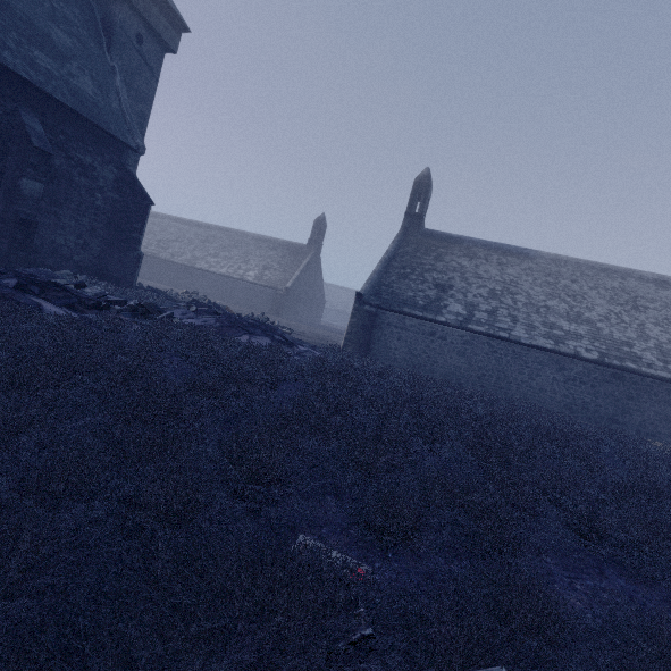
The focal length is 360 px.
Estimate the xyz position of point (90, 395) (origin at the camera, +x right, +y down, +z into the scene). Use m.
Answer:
(-2.64, 0.64, 3.94)

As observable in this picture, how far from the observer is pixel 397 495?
12.0 feet

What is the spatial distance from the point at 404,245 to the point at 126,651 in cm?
2352

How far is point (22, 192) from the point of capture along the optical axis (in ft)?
41.9

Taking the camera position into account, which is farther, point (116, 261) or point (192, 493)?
point (116, 261)

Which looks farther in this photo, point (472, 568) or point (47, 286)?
point (47, 286)

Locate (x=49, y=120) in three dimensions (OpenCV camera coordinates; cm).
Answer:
(-1092, -822, 1386)

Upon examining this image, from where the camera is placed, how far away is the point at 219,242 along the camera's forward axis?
146 ft

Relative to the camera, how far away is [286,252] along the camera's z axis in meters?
42.9

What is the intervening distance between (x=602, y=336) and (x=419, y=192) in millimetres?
13903

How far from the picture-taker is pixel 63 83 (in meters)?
14.2

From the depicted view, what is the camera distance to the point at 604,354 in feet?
54.9

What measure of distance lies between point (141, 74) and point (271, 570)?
82.5 ft

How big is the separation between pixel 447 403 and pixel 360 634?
23.5ft

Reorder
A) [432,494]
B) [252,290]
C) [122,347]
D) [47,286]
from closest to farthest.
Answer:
[432,494]
[122,347]
[47,286]
[252,290]

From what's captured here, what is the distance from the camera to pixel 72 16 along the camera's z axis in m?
15.8

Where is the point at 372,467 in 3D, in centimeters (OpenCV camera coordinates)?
(42, 146, 406)

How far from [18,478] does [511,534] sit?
151 inches

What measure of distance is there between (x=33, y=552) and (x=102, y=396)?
233 cm

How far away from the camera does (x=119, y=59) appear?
1801 centimetres

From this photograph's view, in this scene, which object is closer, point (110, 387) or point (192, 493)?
point (192, 493)

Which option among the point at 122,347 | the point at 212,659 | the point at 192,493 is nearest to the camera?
the point at 212,659

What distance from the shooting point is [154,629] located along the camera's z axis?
1.67 meters
